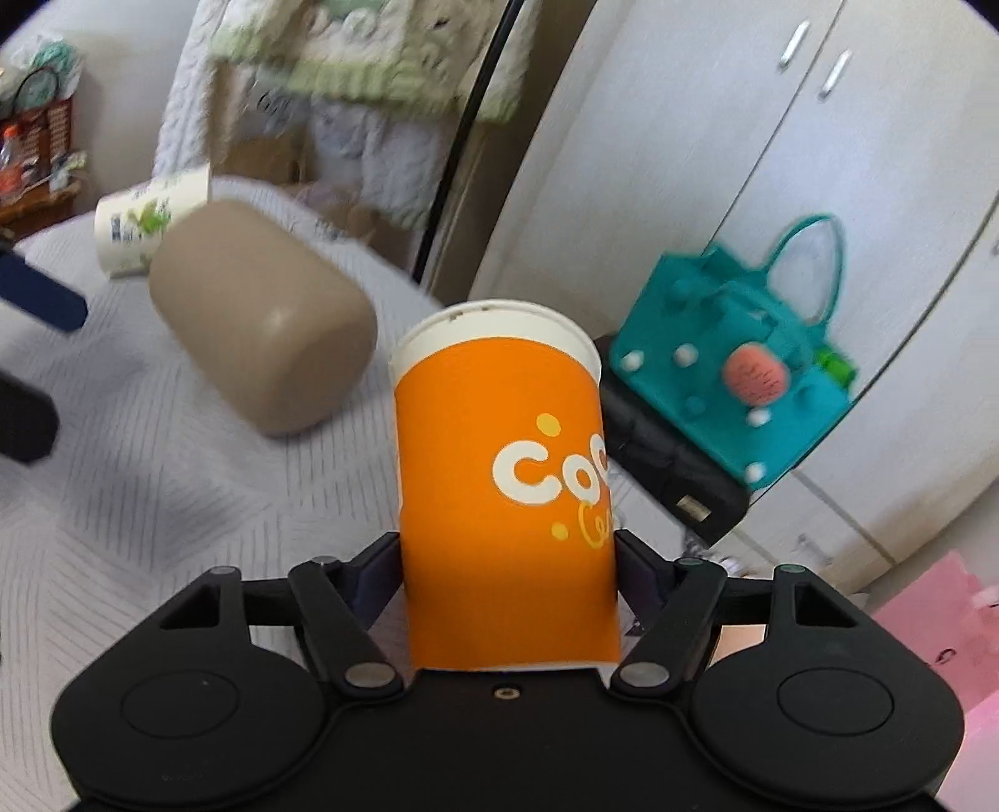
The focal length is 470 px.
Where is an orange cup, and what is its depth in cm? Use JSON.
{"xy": [504, 519], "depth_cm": 11.1}
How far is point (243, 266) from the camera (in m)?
0.157
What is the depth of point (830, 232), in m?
0.503
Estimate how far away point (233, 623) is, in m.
0.065
